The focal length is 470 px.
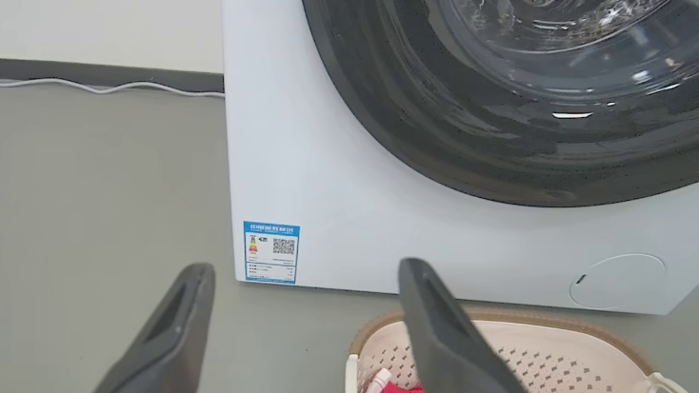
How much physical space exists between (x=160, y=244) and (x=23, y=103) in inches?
20.06

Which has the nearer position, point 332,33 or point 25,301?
point 332,33

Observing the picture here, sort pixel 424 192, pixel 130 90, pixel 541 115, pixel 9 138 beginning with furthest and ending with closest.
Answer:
pixel 130 90 > pixel 9 138 > pixel 424 192 > pixel 541 115

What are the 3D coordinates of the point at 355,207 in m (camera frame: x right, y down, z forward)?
(0.008, 0.015, 0.563)

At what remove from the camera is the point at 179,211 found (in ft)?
2.458

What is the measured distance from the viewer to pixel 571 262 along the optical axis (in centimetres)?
63.8

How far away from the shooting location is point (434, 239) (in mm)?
602

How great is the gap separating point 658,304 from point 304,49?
0.624 m

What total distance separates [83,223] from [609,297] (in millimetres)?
788

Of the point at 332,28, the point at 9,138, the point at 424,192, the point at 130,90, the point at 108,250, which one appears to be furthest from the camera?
the point at 130,90

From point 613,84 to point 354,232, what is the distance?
0.311 m

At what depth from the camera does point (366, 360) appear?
481 mm

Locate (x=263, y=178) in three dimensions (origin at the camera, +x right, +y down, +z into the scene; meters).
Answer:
(-0.097, -0.020, 0.533)

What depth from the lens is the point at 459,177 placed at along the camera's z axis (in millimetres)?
496

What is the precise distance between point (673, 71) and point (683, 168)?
0.100 m

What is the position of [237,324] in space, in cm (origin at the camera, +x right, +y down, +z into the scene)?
(-14.7, 17.1, 60.7)

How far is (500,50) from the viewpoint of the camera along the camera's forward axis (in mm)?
469

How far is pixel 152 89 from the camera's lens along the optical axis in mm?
1022

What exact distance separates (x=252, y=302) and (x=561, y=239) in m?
0.412

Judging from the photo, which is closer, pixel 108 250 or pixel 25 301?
pixel 25 301

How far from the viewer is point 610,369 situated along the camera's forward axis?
0.498m

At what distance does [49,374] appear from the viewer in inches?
20.19
